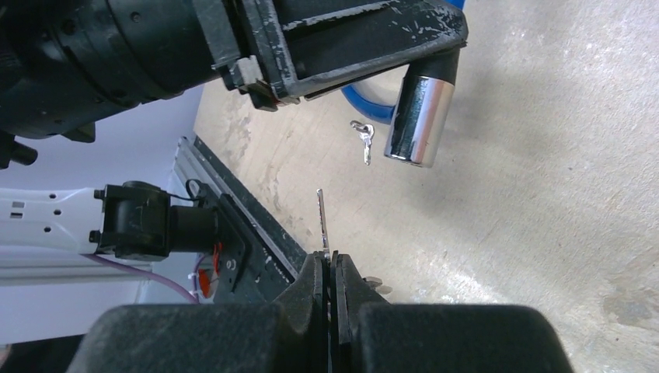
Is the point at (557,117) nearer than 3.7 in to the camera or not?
Nope

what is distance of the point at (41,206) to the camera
12.8 in

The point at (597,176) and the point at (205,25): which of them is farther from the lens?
The point at (597,176)

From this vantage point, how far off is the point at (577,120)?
6.6 in

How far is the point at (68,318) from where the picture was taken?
33.5 in

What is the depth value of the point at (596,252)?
6.2 in

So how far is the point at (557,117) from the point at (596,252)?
2.8 in

